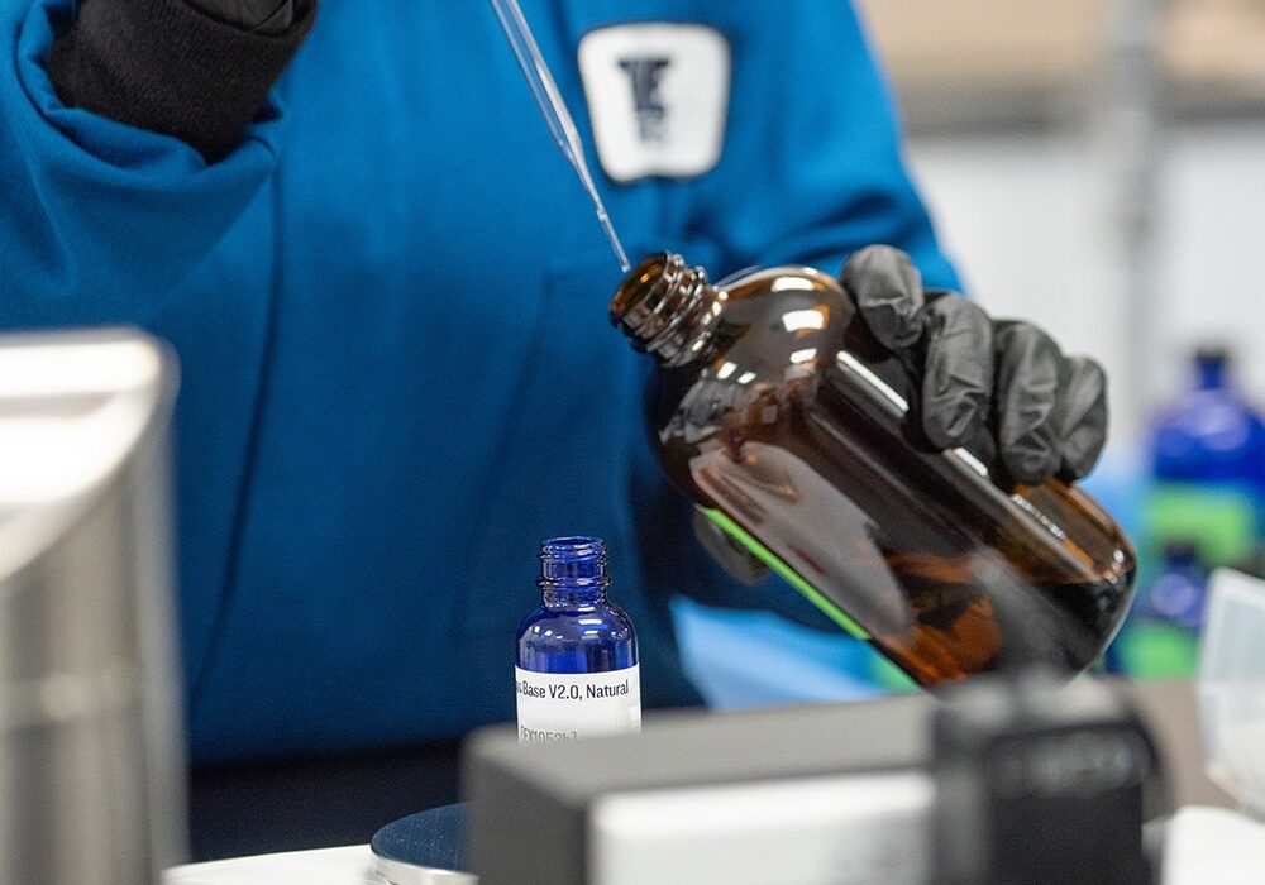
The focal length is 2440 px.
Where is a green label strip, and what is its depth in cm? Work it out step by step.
Pixel: (784, 572)
Edges: (700, 507), (868, 639)
Size in the image = sqrt((868 - 700)^2 + (639 - 507)^2) = 214 px
True size: about 5.9 cm
Depth = focal length * true size / size in the image = 2440 * 5.9 / 214 = 67.3 cm
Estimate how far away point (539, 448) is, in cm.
87.8
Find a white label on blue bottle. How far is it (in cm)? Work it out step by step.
Pixel: (577, 704)
Edges: (519, 708), (640, 699)
Size in the image = sqrt((640 - 519)^2 + (708 - 699)^2) = 121 px
True size: about 3.0 cm
Depth = focal length * true size / size in the image = 2440 * 3.0 / 121 = 60.5 cm
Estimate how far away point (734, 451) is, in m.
0.648
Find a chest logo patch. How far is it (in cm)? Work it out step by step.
Pixel: (657, 97)
Edges: (643, 24), (671, 177)
Size in the image = sqrt((671 - 643)^2 + (177 - 24)^2) = 156 px
True size: about 5.7 cm
Depth = focal length * true size / size in the image = 2440 * 5.7 / 156 = 89.2 cm
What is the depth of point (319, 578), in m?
0.857
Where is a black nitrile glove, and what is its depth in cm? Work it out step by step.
Pixel: (984, 374)
Edges: (845, 266), (1096, 460)
Size in the image = sqrt((1096 - 845)^2 + (460 - 266)^2) = 317 px
True size: about 8.8 cm
Depth = focal length * true size / size in the image = 2440 * 8.8 / 317 = 67.7 cm
